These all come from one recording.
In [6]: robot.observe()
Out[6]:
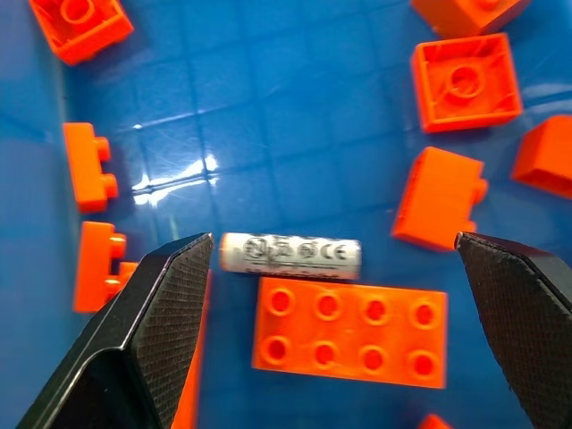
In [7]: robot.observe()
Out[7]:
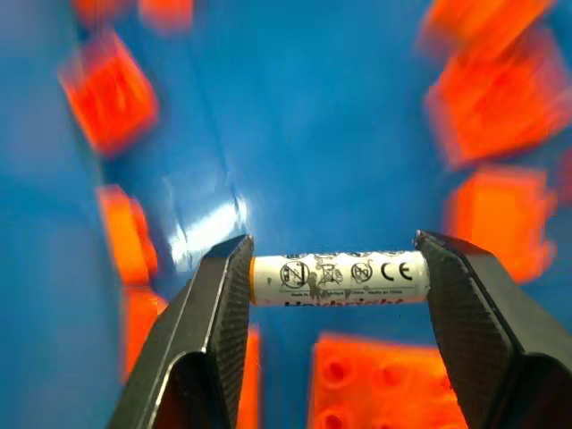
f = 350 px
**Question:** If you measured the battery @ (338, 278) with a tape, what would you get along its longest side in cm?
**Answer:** Roughly 4.7 centimetres at its longest.

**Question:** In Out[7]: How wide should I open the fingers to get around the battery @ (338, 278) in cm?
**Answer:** The battery @ (338, 278): about 1.4 centimetres.

